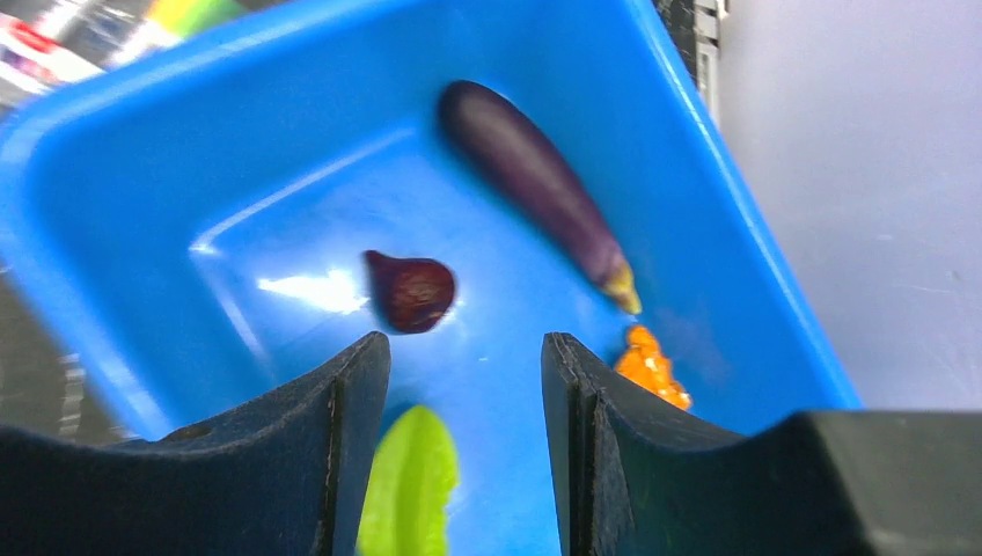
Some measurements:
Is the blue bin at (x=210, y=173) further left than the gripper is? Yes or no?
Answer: yes
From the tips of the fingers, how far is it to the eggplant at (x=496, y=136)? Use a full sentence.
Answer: The straight-line distance between the gripper tips and the eggplant at (x=496, y=136) is 19.6cm.
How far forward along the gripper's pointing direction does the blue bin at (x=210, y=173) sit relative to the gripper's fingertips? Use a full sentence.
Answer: The along-axis distance from the fingertips to the blue bin at (x=210, y=173) works out to 12.9cm.
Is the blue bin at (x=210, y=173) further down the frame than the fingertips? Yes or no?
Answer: No.
